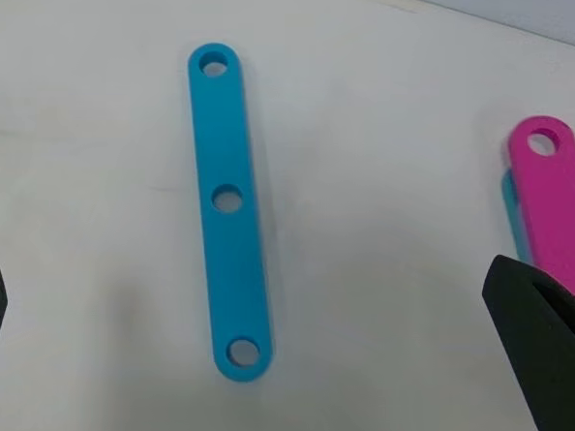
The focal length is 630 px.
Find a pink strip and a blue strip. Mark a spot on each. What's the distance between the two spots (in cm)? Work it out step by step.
Pink strip: pixel (551, 180), depth ≈ 19.1 cm
Blue strip: pixel (219, 112), depth ≈ 20.9 cm
Offset in the image plane ≈ 10.4 cm
Depth offset = 20.9 - 19.1 = 1.8 cm
Straight-line distance = sqrt(offset in the image plane^2 + depth offset^2) = sqrt(10.4^2 + 1.8^2) = 10.6 cm
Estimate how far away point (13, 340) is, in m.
0.202
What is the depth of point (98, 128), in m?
0.222
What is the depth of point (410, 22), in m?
0.227
